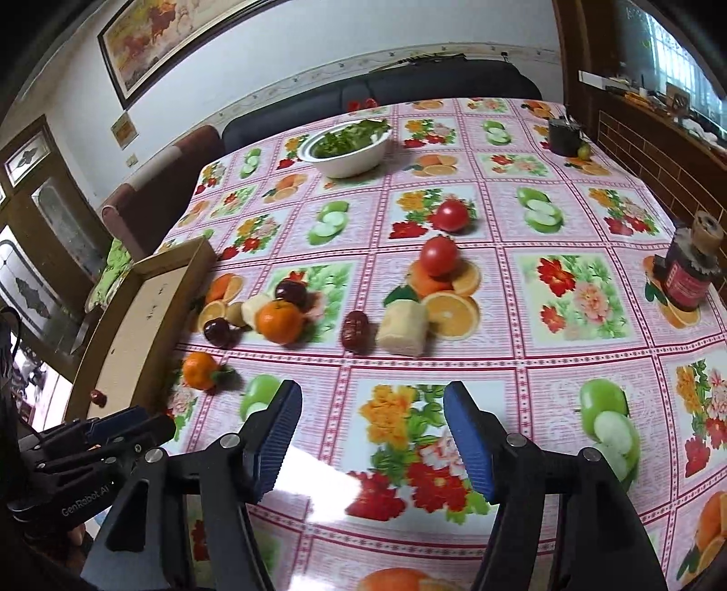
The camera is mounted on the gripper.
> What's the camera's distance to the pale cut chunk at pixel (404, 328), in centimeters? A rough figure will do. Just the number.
18
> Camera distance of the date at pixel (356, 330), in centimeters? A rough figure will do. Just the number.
20
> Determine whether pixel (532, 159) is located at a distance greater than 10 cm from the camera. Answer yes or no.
yes
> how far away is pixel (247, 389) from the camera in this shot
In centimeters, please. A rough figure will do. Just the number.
21
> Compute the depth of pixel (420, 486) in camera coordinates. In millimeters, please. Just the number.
136
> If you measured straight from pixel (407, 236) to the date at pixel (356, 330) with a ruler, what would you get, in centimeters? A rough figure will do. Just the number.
13
